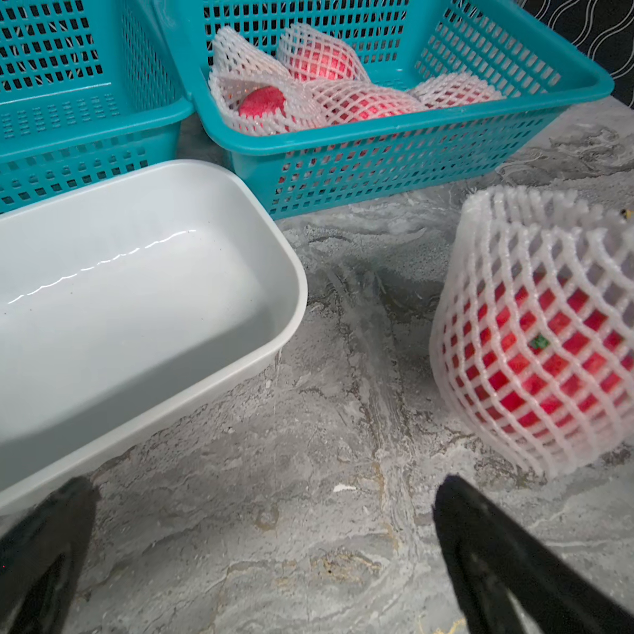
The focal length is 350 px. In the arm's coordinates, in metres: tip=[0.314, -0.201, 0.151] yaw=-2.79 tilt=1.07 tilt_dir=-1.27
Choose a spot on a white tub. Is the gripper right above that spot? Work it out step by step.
White tub: pixel (45, 333)
Spot straight below the gripper: (248, 530)
Offset right in the picture ≈ -0.152 m
Offset up in the picture ≈ 0.114 m
Picture right, in the arm's axes = (cos(yaw), sin(yaw)) = (cos(-2.79), sin(-2.79)) = (-0.939, -0.344)
Picture up, in the arm's axes = (-sin(yaw), cos(yaw)) = (0.344, -0.939)
Move = offset right × picture right + offset up × picture up = -0.152 × (-0.939, -0.344) + 0.114 × (0.344, -0.939) = (0.182, -0.055) m
Target = tip + move = (0.314, -0.201) + (0.182, -0.055) = (0.496, -0.256) m
Distance to move = √(0.182² + (-0.055)²) = 0.190 m
Lined up (within 0.02 m)? 0.190 ≥ 0.02, so no
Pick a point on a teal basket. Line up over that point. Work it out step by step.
Teal basket: pixel (313, 170)
Spot straight below the gripper: (248, 530)
Offset right in the picture ≈ 0.039 m
Offset up in the picture ≈ 0.215 m
Picture right, in the arm's axes = (cos(yaw), sin(yaw)) = (cos(-2.79), sin(-2.79)) = (-0.939, -0.344)
Picture up, in the arm's axes = (-sin(yaw), cos(yaw)) = (0.344, -0.939)
Move = offset right × picture right + offset up × picture up = 0.039 × (-0.939, -0.344) + 0.215 × (0.344, -0.939) = (0.037, -0.215) m
Target = tip + move = (0.314, -0.201) + (0.037, -0.215) = (0.351, -0.416) m
Distance to move = √(0.037² + (-0.215)²) = 0.218 m
Already lined up (within 0.02 m)? 0.218 ≥ 0.02, so no
